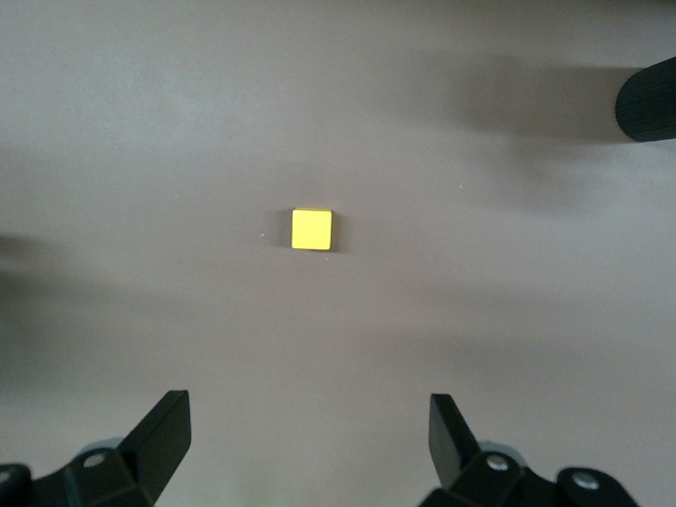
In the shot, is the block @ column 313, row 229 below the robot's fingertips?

No.

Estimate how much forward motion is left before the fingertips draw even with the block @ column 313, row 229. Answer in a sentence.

Along the tool axis, the block @ column 313, row 229 sits beyond the tool tip by 371 mm.

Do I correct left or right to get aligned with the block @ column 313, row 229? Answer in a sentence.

To reach the block @ column 313, row 229, the hand has to go left.

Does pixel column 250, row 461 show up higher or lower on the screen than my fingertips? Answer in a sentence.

In the photo, pixel column 250, row 461 appears lower than the fingertips.

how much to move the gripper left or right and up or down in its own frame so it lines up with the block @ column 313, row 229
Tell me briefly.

You'd move 21 mm to the left and 50 mm up.

